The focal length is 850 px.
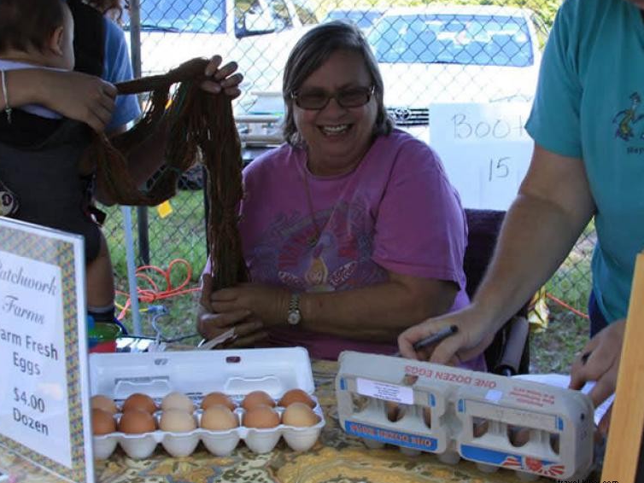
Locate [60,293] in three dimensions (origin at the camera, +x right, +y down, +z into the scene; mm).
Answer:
(-312, 63, 1012)

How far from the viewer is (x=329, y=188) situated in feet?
7.01

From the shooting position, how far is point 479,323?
1.44m

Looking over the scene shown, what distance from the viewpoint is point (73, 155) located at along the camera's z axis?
79.6 inches

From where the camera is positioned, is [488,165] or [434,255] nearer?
[434,255]

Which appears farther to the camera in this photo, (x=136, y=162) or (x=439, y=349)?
(x=136, y=162)

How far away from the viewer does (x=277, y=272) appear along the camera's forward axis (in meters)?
2.13

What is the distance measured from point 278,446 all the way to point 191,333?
3229 mm

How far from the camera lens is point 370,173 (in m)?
2.11

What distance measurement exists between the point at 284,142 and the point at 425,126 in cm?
337

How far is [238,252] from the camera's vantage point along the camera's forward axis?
206 centimetres

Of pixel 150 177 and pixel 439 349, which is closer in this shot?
pixel 439 349

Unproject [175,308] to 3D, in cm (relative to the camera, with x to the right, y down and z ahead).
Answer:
(-85, 39, 492)

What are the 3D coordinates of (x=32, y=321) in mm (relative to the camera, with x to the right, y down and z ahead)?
(-361, 100, 1060)

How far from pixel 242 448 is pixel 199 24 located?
5.84 meters

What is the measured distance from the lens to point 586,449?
1.11 m

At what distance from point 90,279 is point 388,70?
414 cm

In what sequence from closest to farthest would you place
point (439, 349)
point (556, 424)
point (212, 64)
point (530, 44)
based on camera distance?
point (556, 424)
point (439, 349)
point (212, 64)
point (530, 44)

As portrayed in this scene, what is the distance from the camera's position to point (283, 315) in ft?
6.71

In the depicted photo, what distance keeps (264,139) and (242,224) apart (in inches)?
70.8

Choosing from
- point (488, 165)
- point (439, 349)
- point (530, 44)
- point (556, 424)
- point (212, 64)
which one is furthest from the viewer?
point (530, 44)

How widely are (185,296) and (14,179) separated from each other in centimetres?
319

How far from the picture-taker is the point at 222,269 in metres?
2.06
